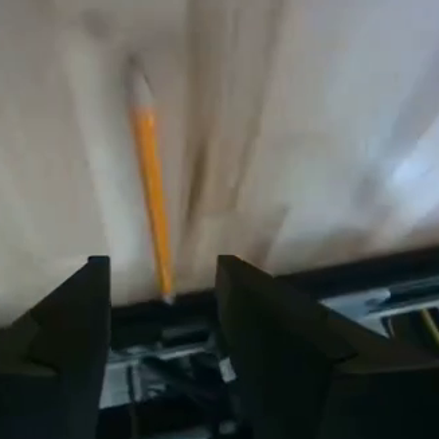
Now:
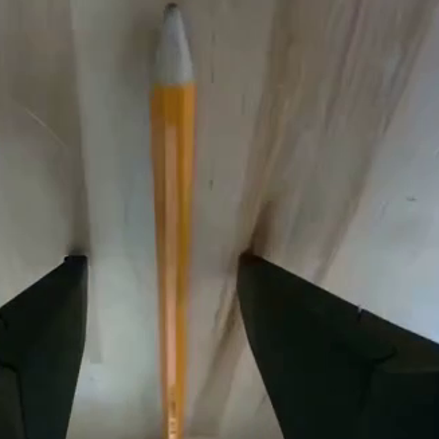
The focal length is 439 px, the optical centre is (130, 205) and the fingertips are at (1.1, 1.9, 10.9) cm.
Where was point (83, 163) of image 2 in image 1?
[89, 148]
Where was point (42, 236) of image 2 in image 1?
[71, 191]
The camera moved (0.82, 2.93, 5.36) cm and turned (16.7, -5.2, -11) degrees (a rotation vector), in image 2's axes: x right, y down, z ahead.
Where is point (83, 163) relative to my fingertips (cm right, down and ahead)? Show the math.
Match in image 1: (89, 148)
Lens distortion: small
With the camera's turn undone = (89, 148) rotated by (-16.7, 5.2, 11) degrees = (128, 273)
Disparity in y = 273 − 163 = 110 px
Pixels from centre = 273 − 205 = 68 px
Depth = (focal length × move down − pixels from centre × move ahead) / disparity = (439 × 2.93 − 68 × 5.36) / 110 = (1286.27 − 364.48) / 110 = 921.79 / 110 = 8.4 cm
Right of the camera = (x − centre x) × depth / focal length = (83 − 130) × 8.4 / 439 = -0.9 cm
Down from the camera = (y − centre y) × depth / focal length = (163 − 205) × 8.4 / 439 = -0.8 cm
From the fingertips = (right, down, depth) − fingertips = (-0.9, -0.8, 8.4) − (1.1, 1.9, 10.9) = (-2.0, -2.7, -2.5) cm
If I closed now, would that point be between the fingertips? no
